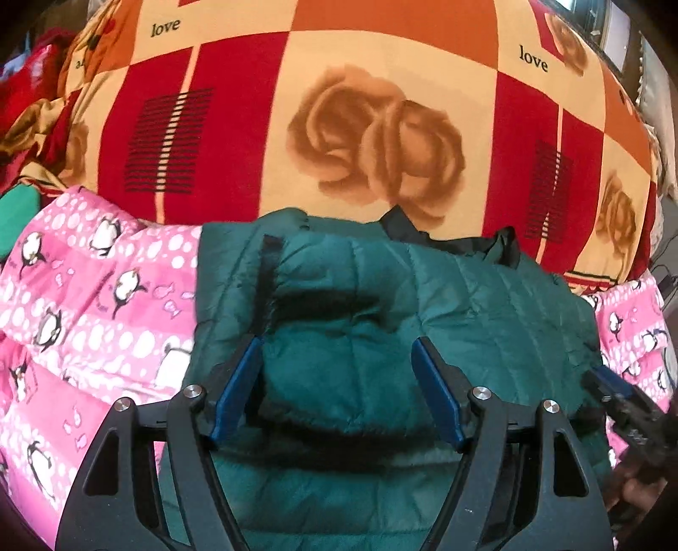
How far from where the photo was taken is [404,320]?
15.4 centimetres

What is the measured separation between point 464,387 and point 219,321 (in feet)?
0.423

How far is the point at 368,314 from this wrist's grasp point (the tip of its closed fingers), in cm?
2.9

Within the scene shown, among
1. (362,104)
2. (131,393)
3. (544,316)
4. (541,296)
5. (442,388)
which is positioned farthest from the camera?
(362,104)

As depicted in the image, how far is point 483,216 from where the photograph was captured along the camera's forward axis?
0.910 ft

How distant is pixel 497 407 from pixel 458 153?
280 mm

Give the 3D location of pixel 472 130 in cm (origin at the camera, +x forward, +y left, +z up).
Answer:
(24.2, -16.1, 17.4)

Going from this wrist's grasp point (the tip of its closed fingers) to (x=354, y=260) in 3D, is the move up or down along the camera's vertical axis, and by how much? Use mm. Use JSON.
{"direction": "up", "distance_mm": 45}

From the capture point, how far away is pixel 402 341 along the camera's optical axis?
0.146m

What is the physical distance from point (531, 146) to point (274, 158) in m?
0.331

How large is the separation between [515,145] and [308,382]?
353 millimetres

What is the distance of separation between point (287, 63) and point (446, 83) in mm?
184

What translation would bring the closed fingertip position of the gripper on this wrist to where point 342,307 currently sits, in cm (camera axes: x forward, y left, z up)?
(1.3, -0.4, 1.9)

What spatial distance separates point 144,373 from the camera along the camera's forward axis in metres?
0.147

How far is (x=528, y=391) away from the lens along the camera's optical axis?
4.54 inches

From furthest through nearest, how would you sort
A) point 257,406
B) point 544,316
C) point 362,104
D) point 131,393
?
1. point 362,104
2. point 544,316
3. point 131,393
4. point 257,406

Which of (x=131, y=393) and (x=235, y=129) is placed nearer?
(x=131, y=393)

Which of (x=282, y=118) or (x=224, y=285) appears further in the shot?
(x=282, y=118)

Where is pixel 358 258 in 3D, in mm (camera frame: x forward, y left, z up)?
(157, -14, 11)

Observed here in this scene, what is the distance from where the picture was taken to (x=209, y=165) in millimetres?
254

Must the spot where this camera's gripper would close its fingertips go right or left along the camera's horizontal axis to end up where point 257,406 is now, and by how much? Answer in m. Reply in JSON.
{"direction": "left", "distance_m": 0.038}

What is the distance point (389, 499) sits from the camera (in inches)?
4.33

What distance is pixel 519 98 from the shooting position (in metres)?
0.217

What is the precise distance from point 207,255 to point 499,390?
21.1cm

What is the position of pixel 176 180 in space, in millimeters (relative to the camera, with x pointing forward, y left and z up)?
(255, 191, 116)

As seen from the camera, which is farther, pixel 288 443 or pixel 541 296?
pixel 541 296

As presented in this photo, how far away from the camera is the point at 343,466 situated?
12.0cm
